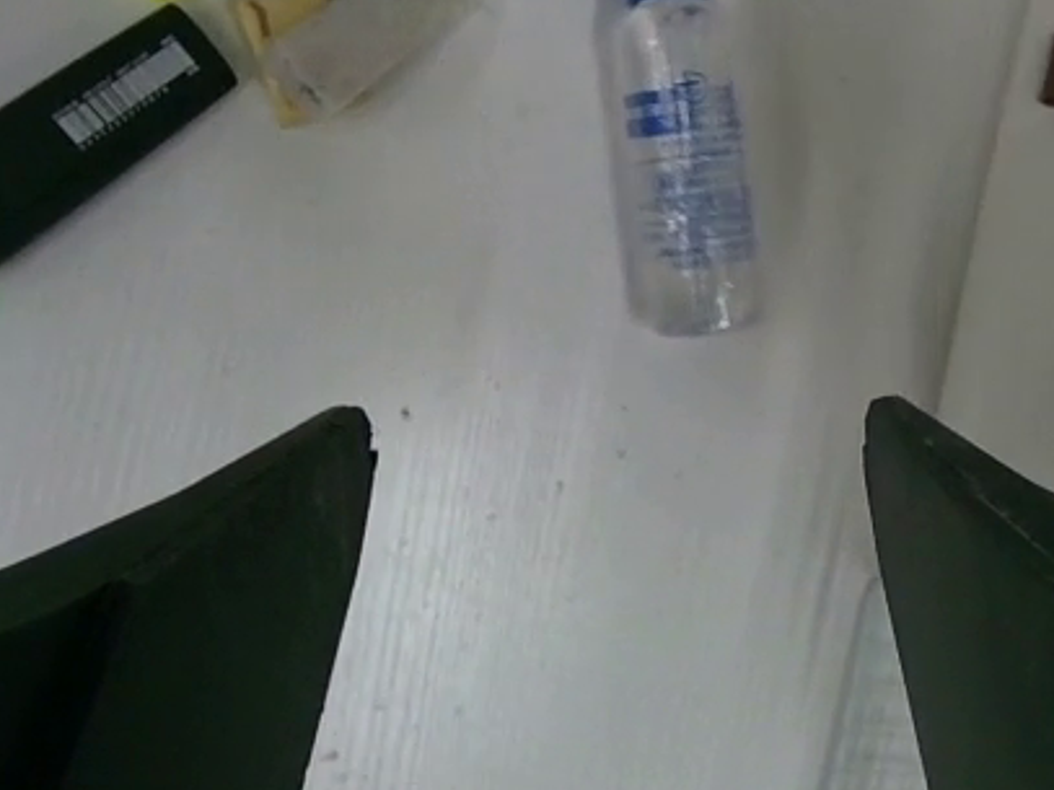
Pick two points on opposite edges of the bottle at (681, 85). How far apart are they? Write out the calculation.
Physical size ≈ 3.4 cm
Opposite edges: (610, 94), (731, 80)
Apparent size = √((731 - 610)² + (94 - 80)²) = 122 px
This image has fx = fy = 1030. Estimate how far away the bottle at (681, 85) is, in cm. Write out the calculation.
Depth = focal length × physical size / apparent size = 1030 × 3.4 / 122 = 28.7 cm
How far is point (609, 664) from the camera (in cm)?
29.8
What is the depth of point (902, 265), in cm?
32.4
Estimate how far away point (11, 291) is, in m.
0.24
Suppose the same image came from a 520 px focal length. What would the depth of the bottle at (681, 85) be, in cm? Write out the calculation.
Depth = focal length × physical size / apparent size = 520 × 3.4 / 122 = 14.5 cm
